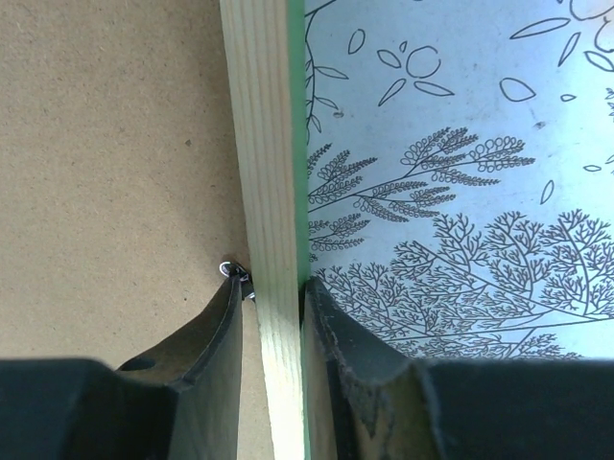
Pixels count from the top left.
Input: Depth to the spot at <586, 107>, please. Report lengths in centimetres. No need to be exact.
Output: The camera is 11 centimetres from the spot at <586, 107>.
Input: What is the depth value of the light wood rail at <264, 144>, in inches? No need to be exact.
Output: The depth is 5 inches.
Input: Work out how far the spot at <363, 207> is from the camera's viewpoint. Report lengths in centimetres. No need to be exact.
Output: Its depth is about 13 centimetres.
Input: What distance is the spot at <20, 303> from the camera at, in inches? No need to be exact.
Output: Estimated at 7 inches.
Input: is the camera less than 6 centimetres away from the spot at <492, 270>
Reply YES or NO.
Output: NO
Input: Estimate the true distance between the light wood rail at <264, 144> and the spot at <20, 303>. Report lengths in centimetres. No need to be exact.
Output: Somewhere around 15 centimetres.
